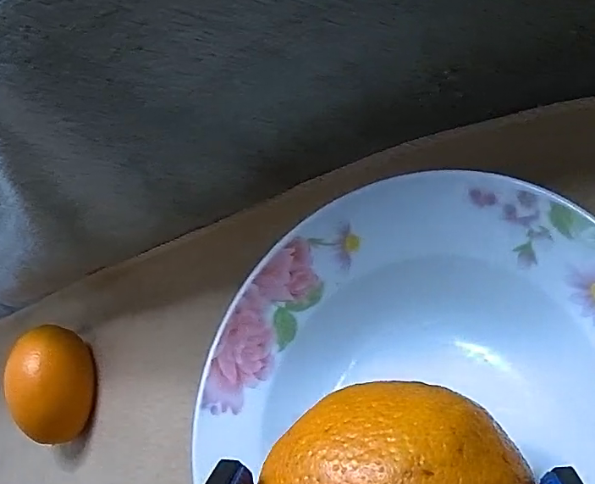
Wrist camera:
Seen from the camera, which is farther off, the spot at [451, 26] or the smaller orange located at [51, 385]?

The smaller orange located at [51, 385].

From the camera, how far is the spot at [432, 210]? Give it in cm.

16.4 centimeters.

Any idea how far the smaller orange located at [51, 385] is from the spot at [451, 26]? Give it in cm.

28.6 centimeters.

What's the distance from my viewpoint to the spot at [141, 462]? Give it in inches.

10.3 inches.

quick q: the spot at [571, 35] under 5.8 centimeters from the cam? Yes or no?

No.

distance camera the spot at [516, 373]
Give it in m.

0.147 meters.

